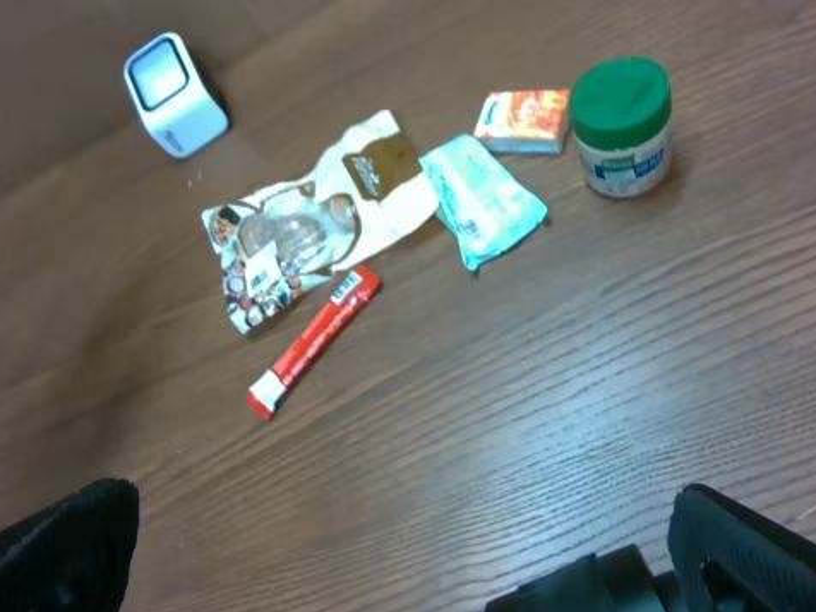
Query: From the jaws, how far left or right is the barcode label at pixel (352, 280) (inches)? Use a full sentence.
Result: Lining my fingers up with the barcode label at pixel (352, 280) takes a sideways move of 2.0 in left.
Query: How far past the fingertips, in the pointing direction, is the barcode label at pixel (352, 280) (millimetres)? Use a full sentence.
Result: Projected onto the approach axis, the distance from the fingertips to the barcode label at pixel (352, 280) comes to 393 mm.
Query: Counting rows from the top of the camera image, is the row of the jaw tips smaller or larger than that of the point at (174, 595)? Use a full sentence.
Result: The row number is smaller for the jaw tips.
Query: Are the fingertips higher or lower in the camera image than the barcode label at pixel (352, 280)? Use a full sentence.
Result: The fingertips are lower in the camera image.
